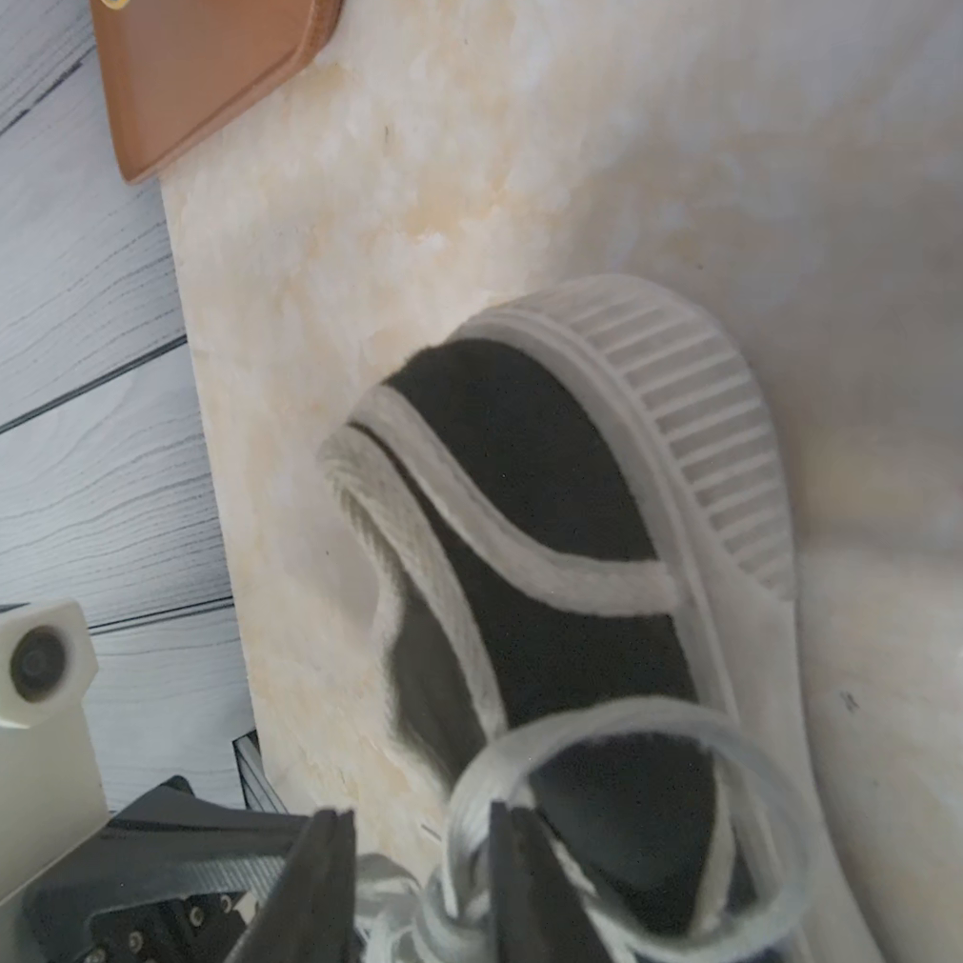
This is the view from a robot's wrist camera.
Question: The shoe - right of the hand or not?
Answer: Yes

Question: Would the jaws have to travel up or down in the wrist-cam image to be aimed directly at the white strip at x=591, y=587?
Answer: Up

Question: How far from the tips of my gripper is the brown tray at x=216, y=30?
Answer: About 33.8 cm

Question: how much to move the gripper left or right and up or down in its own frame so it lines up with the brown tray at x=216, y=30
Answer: Left 10.4 cm / up 12.0 cm

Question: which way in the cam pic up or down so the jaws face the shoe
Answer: Up

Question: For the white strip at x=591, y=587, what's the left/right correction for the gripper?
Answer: Right 2.6 cm

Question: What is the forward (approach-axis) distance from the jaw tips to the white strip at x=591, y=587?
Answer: About 1.9 cm

